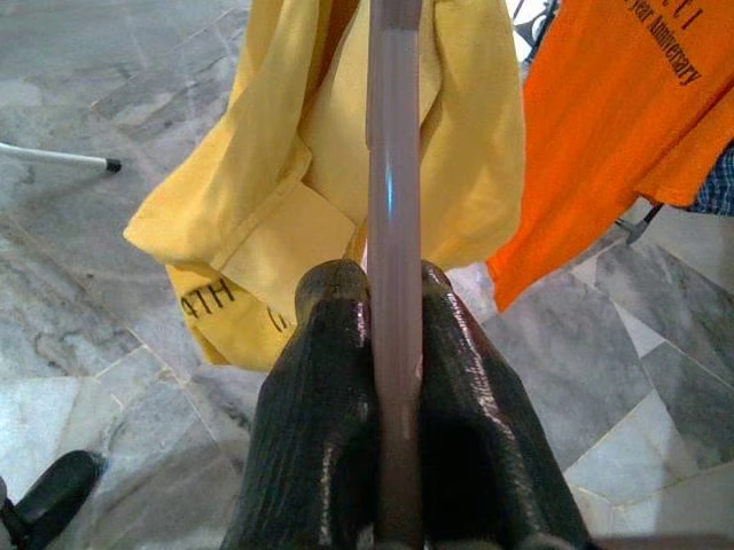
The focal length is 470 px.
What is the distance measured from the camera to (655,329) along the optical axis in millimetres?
1081

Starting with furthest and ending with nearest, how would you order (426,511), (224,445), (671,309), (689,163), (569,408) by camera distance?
1. (671,309)
2. (569,408)
3. (224,445)
4. (689,163)
5. (426,511)

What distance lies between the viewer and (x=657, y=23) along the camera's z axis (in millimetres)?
617

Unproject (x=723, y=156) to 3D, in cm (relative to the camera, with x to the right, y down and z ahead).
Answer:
(45.8, -15.0, 59.4)

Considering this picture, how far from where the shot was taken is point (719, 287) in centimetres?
121.7

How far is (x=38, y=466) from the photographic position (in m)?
0.666

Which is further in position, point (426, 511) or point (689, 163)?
point (689, 163)

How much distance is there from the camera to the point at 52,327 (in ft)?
2.603

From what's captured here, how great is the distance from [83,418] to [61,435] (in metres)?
0.034

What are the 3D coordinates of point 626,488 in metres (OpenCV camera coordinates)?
(0.476, 0.396, 0.849)

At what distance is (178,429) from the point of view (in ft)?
2.414

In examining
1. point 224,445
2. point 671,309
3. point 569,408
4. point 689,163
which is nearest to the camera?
point 689,163

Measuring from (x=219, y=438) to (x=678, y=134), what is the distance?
31.47 inches

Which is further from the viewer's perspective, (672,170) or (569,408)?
(569,408)

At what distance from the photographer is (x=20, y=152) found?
884 millimetres

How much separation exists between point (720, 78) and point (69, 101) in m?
1.302

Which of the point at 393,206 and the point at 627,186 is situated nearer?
the point at 393,206

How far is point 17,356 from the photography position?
75.2 centimetres

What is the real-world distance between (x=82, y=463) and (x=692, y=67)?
97.3 centimetres

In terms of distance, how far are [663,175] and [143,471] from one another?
33.65 inches

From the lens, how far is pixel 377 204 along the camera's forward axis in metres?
0.068

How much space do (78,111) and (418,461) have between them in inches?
52.43

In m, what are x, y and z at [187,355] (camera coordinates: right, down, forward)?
(-0.314, 0.145, 0.811)
